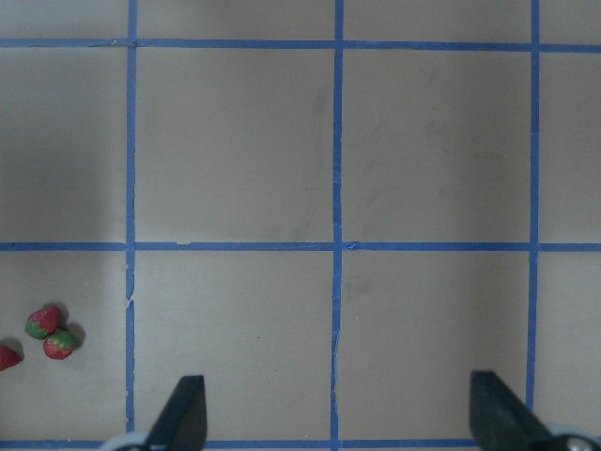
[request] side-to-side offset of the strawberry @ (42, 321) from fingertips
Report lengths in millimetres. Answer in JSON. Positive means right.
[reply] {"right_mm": -305}
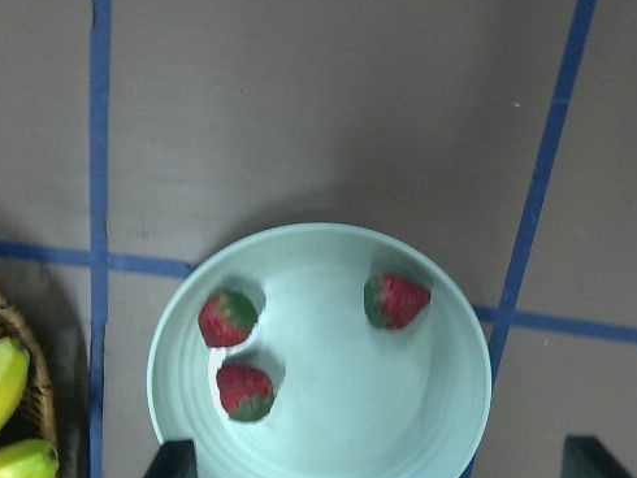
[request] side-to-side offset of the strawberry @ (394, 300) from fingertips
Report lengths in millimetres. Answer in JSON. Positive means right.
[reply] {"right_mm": 17}
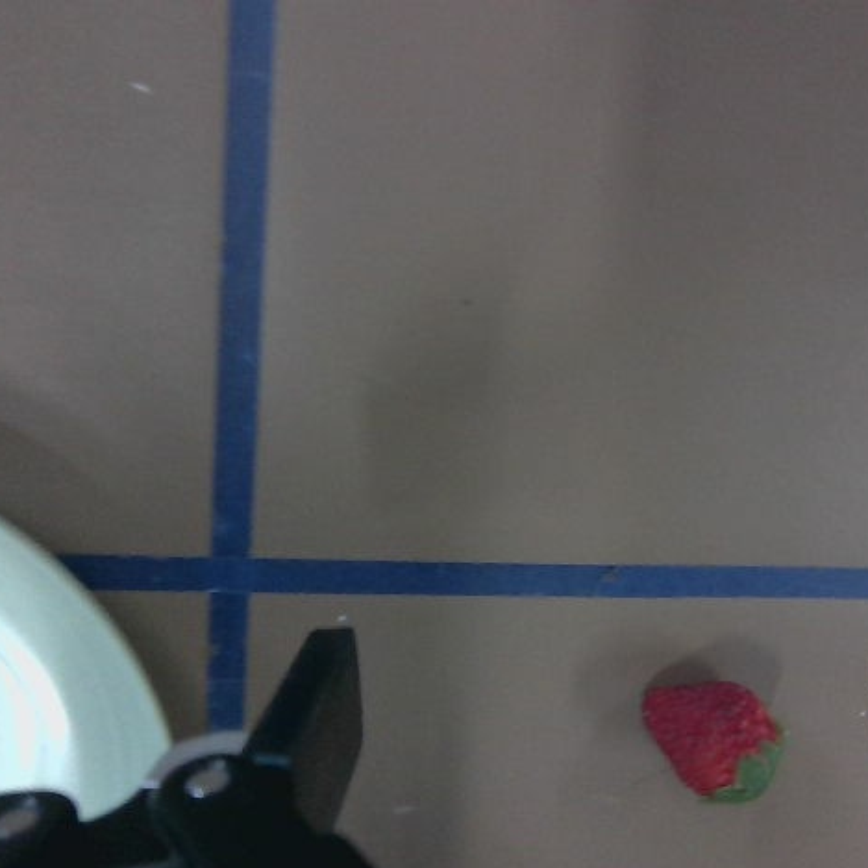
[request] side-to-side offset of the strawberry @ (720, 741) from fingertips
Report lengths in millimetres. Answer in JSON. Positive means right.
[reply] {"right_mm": 32}
